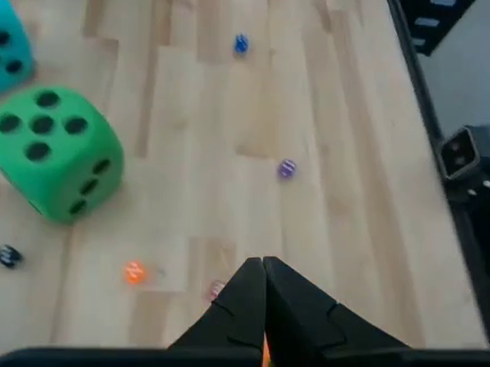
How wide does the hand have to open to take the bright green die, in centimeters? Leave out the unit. 10.4
